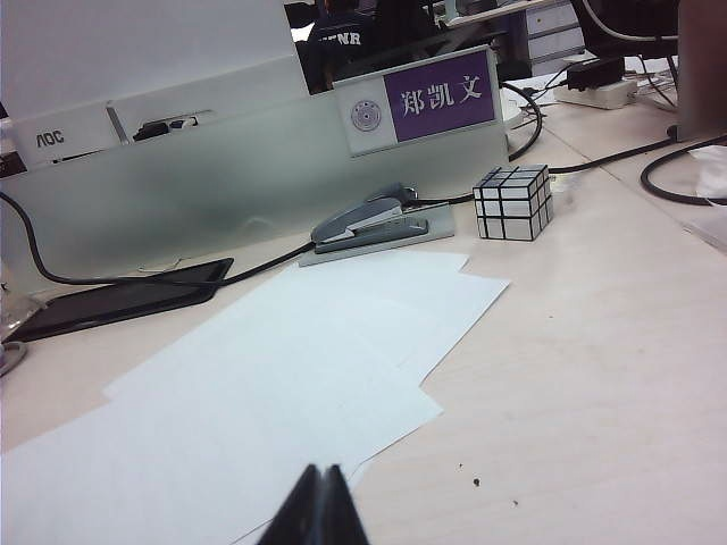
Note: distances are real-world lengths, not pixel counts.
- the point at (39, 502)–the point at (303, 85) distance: 23 inches.
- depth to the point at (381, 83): 24 inches.
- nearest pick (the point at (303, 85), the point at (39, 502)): The point at (39, 502).
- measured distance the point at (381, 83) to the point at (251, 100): 9 inches.
